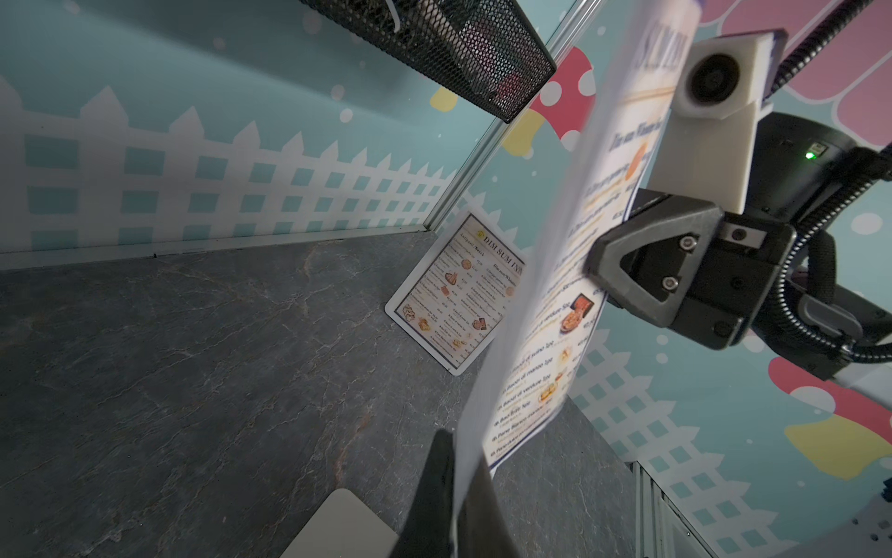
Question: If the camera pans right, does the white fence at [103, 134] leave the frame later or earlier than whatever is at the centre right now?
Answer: earlier

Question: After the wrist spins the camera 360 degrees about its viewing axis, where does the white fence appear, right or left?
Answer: left

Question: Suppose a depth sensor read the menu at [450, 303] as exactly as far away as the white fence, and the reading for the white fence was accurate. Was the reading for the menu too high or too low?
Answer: too low

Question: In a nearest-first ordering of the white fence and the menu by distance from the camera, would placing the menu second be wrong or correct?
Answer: correct

